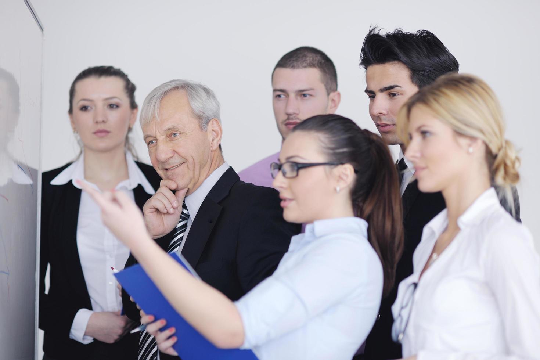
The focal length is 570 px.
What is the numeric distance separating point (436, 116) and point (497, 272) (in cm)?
42

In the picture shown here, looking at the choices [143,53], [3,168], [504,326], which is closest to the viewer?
[504,326]

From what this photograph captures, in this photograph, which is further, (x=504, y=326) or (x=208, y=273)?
(x=208, y=273)

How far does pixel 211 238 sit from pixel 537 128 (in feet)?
9.80

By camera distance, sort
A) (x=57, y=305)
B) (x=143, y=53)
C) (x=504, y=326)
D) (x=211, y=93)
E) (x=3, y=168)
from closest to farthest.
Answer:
(x=504, y=326) → (x=3, y=168) → (x=211, y=93) → (x=57, y=305) → (x=143, y=53)

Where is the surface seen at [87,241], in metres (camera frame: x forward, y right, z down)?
(3.12, -1.01, 0.34)

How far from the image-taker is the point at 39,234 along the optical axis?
2844mm

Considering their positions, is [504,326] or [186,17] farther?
[186,17]

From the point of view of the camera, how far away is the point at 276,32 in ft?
13.9

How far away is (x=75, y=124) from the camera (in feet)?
12.3

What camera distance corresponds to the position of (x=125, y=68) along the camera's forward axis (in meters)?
4.18

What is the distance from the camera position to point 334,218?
1.61 m

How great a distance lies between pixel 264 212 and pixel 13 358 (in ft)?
3.84

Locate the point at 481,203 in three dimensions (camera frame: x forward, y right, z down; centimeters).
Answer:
(142, 53, 6)

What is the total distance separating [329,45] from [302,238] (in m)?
2.81

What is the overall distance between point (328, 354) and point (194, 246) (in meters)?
0.78

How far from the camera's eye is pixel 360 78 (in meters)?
4.28

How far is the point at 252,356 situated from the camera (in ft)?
4.95

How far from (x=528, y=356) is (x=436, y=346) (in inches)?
8.3

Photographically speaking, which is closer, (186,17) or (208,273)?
(208,273)

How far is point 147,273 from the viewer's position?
4.36 ft

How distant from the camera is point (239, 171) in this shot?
13.7 feet

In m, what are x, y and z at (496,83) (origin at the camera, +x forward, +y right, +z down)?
(4.13, 1.66, -0.70)
